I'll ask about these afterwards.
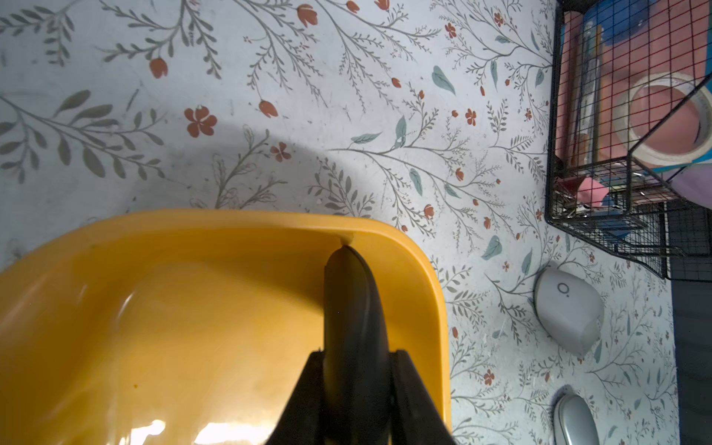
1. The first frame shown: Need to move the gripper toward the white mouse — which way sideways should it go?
right
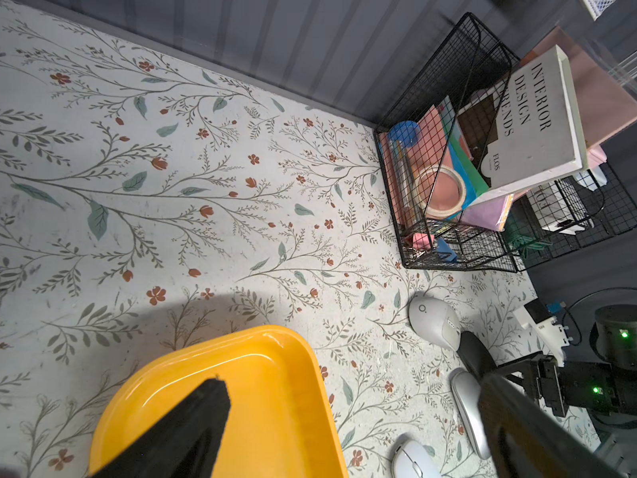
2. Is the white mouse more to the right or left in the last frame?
right
